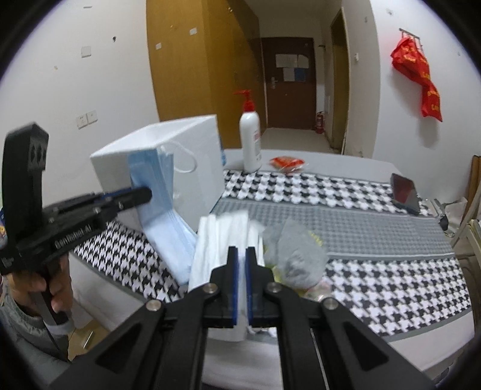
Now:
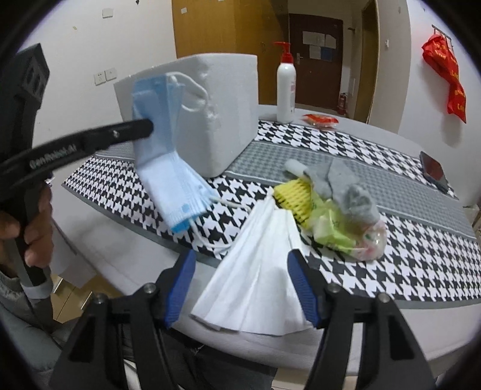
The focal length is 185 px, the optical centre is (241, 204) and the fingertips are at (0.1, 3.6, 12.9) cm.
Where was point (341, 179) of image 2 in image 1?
[289, 243]
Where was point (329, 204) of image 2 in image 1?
[275, 271]
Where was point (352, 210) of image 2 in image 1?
[290, 279]
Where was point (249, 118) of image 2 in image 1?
[212, 181]
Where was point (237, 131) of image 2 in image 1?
[202, 198]
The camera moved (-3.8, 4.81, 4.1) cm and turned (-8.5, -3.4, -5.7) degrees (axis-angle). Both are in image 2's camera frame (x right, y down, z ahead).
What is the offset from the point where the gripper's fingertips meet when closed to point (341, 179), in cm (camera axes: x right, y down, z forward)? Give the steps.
In image 1: (289, 243)
Lens distortion: too large to triangulate
Depth by eye ≈ 16.8 cm
Right of the camera ≈ 10.3 cm
Down from the camera ≈ -2.6 cm
Offset = (right, down, depth) - fingertips = (10.3, -2.6, 16.8) - (0.1, 3.6, 12.9) = (10.2, -6.2, 3.9) cm
Between the fingers? no
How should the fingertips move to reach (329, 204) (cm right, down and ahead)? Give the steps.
In image 1: (275, 271)
Lens distortion: too large to triangulate
Depth by eye ≈ 15.0 cm
Right of the camera ≈ 7.9 cm
Down from the camera ≈ 0.0 cm
Offset = (right, down, depth) - fingertips = (7.9, 0.0, 15.0) - (0.1, 3.6, 12.9) = (7.8, -3.6, 2.1) cm
Between the fingers? no
